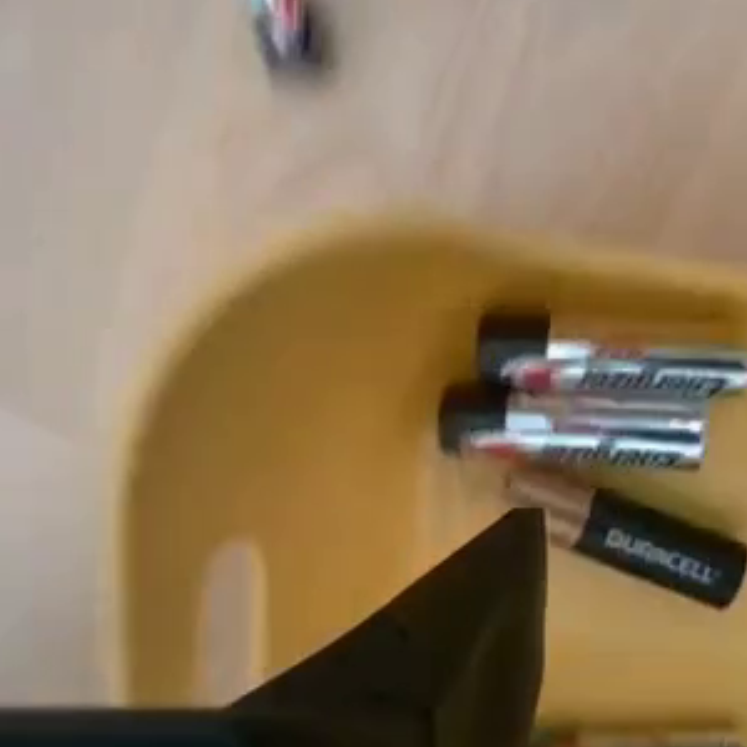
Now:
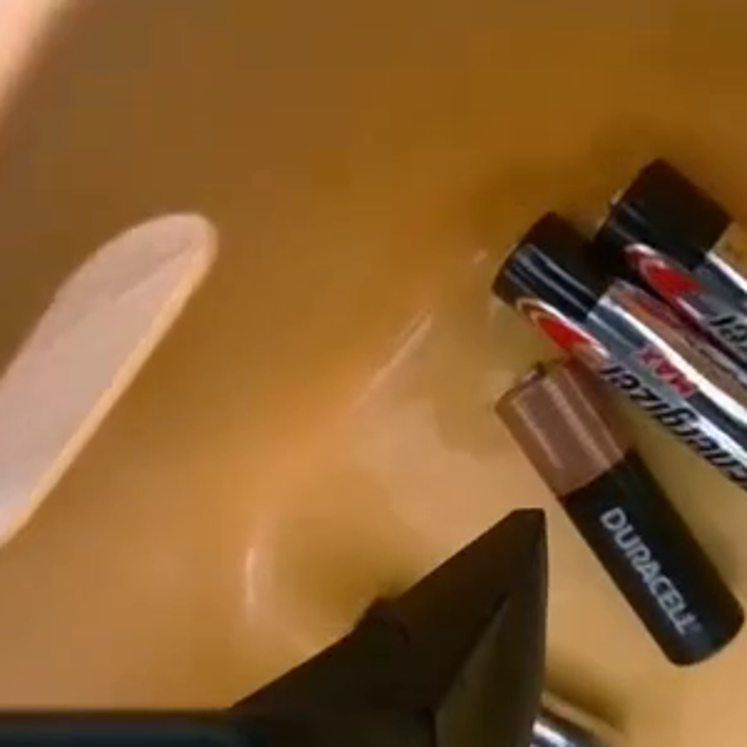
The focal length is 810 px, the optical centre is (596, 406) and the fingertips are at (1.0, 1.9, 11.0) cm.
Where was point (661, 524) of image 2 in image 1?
[646, 521]
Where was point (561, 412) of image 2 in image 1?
[540, 498]
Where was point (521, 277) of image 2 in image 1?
[453, 433]
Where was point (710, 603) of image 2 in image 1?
[718, 552]
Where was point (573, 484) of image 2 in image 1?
[576, 535]
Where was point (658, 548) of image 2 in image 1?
[656, 538]
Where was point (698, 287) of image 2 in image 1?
[557, 367]
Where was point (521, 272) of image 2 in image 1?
[450, 431]
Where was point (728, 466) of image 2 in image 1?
[656, 460]
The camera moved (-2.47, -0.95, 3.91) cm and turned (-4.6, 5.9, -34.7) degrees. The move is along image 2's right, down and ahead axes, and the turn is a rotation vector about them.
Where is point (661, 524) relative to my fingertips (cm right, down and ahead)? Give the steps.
In image 1: (646, 521)
Lens distortion: small
With the camera's turn undone = (646, 521) rotated by (4.6, -5.9, 34.7) degrees = (512, 443)
Shift in x = 512 - 661 = -149 px
Pixels from centre = 512 - 596 = -84 px
Depth = (focal length · move right - pixels from centre · move ahead) / shift = (810 · (-2.47) - (-84) · 3.91) / (-149) = (-2000.7 - (-328.44)) / (-149) = -1672.26 / (-149) = 11.2 cm
Right of the camera = (x - centre x) · depth / focal length = (661 - 596) · 11.2 / 810 = 0.9 cm
Down from the camera = (y - centre y) · depth / focal length = (524 - 406) · 11.2 / 810 = 1.6 cm
From the fingertips = (right, down, depth) - fingertips = (0.9, 1.6, 11.2) - (1.0, 1.9, 11.0) = (-0.1, -0.3, 0.2) cm
Between the fingers? yes
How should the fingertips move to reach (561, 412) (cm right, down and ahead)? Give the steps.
In image 1: (540, 498)
Lens distortion: small
With the camera's turn undone = (540, 498) rotated by (4.6, -5.9, 34.7) degrees = (437, 364)
Shift in x = 437 - 561 = -124 px
Pixels from centre = 437 - 596 = -159 px
Depth = (focal length · move right - pixels from centre · move ahead) / shift = (810 · (-2.47) - (-159) · 3.91) / (-124) = (-2000.7 - (-621.69)) / (-124) = -1379.01 / (-124) = 11.1 cm
Right of the camera = (x - centre x) · depth / focal length = (561 - 596) · 11.1 / 810 = -0.5 cm
Down from the camera = (y - centre y) · depth / focal length = (412 - 406) · 11.1 / 810 = 0.1 cm
From the fingertips = (right, down, depth) - fingertips = (-0.5, 0.1, 11.1) - (1.0, 1.9, 11.0) = (-1.5, -1.8, 0.1) cm
Between the fingers? maybe
